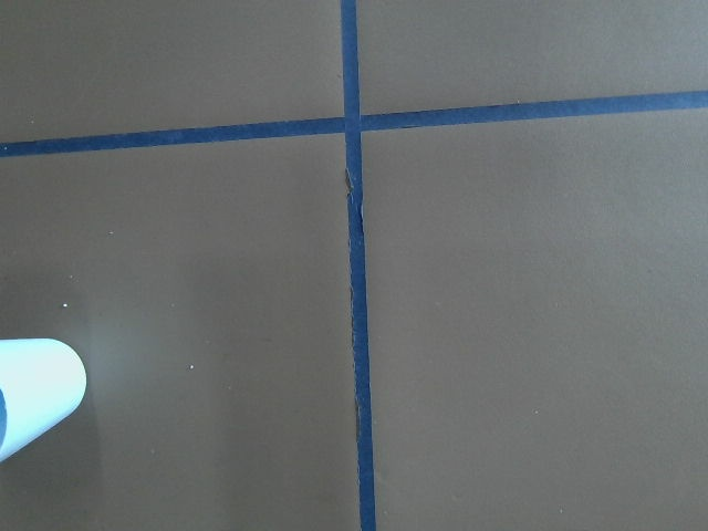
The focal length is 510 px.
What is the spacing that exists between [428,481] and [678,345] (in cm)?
17.6

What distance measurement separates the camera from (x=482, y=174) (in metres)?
0.321

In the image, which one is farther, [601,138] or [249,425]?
[249,425]

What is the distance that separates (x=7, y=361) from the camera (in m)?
0.286

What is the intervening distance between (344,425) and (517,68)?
0.827 feet

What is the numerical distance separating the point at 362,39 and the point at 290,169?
95 mm

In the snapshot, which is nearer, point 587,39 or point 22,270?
point 587,39

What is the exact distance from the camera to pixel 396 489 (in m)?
0.332

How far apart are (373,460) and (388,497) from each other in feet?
0.084

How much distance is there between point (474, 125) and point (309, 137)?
4.14 inches

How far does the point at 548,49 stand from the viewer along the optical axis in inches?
12.40

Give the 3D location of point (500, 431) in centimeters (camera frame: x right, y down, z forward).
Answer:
(9.2, 10.7, 32.4)

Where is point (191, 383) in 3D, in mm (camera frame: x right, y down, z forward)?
(-111, 81, 346)

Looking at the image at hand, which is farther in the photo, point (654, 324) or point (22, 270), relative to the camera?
point (22, 270)

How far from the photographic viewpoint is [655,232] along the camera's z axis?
0.311m

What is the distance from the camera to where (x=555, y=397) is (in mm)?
320

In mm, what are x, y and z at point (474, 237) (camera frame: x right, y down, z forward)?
(75, -17, 323)

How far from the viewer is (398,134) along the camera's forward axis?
12.85 inches

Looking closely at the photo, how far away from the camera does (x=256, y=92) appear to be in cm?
33.6

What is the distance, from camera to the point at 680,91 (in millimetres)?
307

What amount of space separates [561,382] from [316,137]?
0.719 ft
